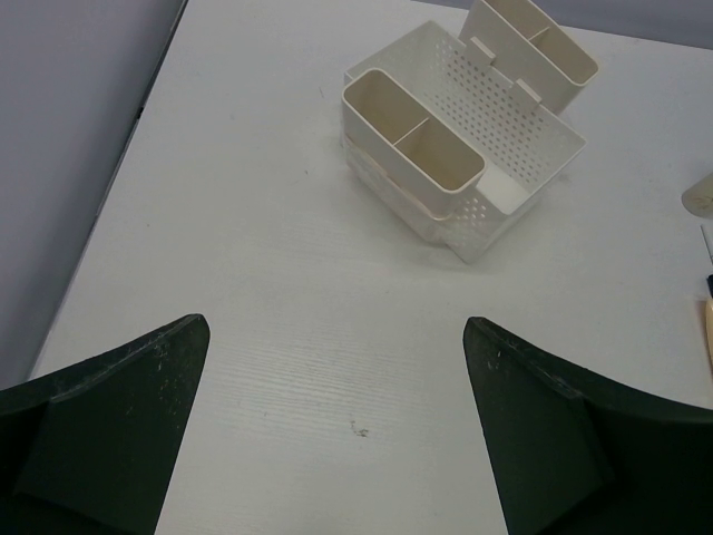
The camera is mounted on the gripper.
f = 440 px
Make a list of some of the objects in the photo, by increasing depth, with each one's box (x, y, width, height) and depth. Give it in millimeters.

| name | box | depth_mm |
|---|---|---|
| white plastic storage basket | [342, 22, 243, 240] | 327 |
| beige cup | [682, 173, 31, 44] | 467 |

